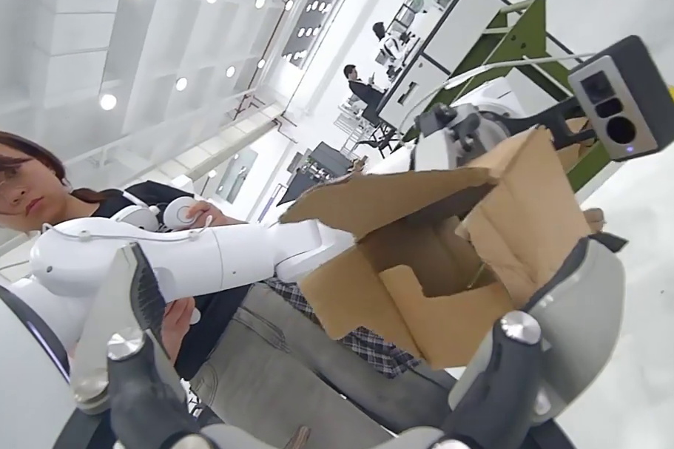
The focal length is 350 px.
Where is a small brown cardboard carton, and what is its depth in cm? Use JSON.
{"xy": [448, 251], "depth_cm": 17.6}
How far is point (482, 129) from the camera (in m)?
0.24
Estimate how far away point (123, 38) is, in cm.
399.0
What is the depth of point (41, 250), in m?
0.36
